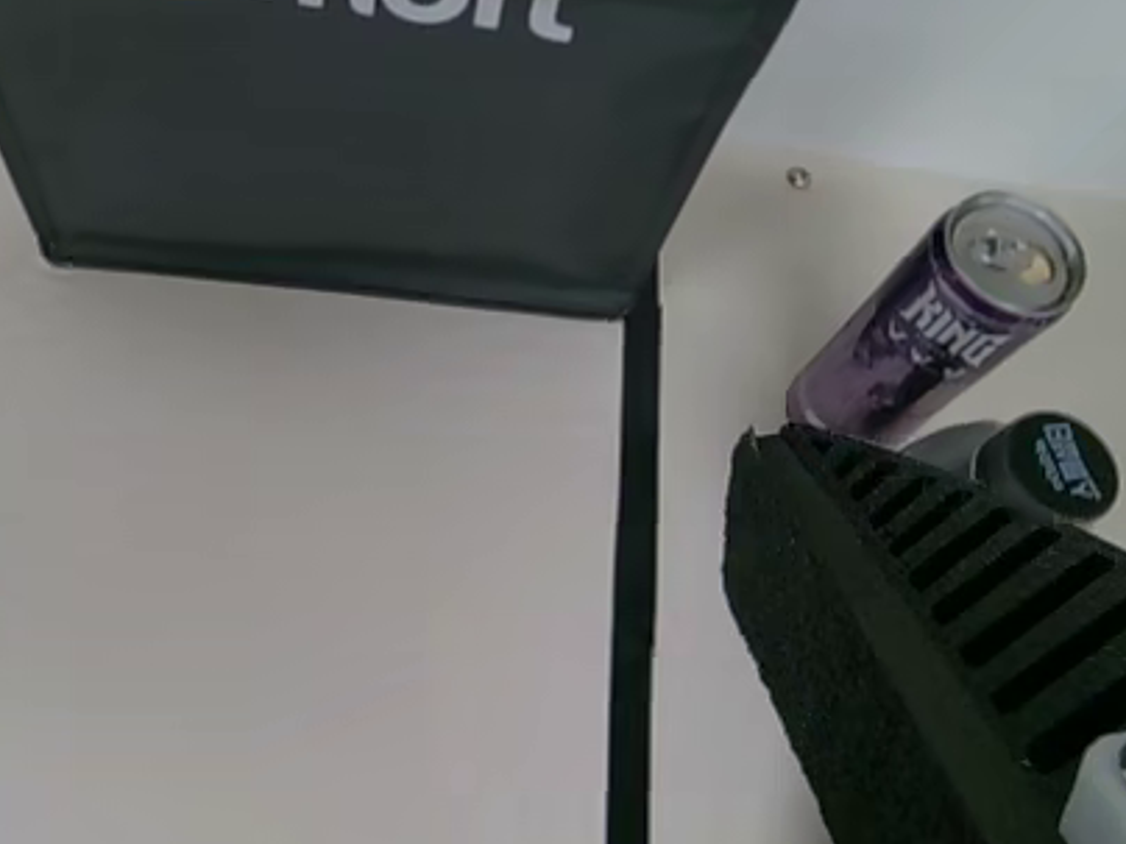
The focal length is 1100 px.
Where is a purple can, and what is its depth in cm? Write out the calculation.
Location: (996, 271)
Edge pixels: (887, 282), (980, 375)
Apparent size = √((980 − 887)² + (375 − 282)²) = 132 px
Actual size ≈ 5.1 cm
Depth = focal length × actual size / apparent size = 1100 × 5.1 / 132 = 42.5 cm
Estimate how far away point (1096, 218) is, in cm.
61.4
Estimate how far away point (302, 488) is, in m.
0.497
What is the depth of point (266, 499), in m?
0.494
